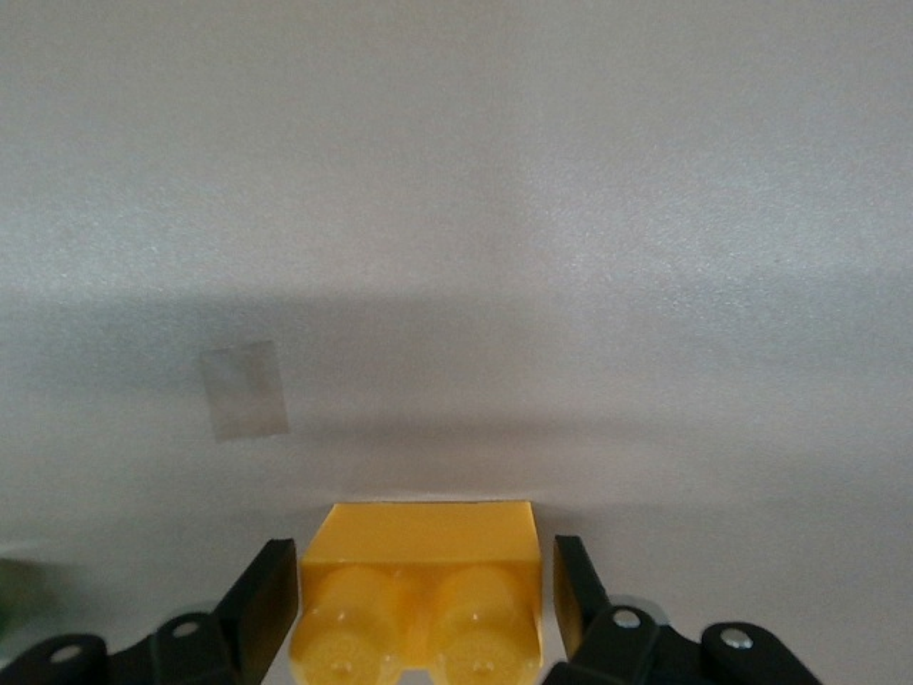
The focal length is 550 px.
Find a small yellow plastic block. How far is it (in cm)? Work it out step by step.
Location: (430, 585)
Endpoints: (301, 593), (539, 593)
Size in the image = 539 - 301 = 238 px
Real size ~ 6.0 cm
Distance from the camera = focal length * real size / size in the image = 550 * 6.0 / 238 = 13.9 cm
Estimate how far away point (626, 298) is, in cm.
16.8
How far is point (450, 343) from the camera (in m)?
0.170
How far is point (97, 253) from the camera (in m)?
0.167
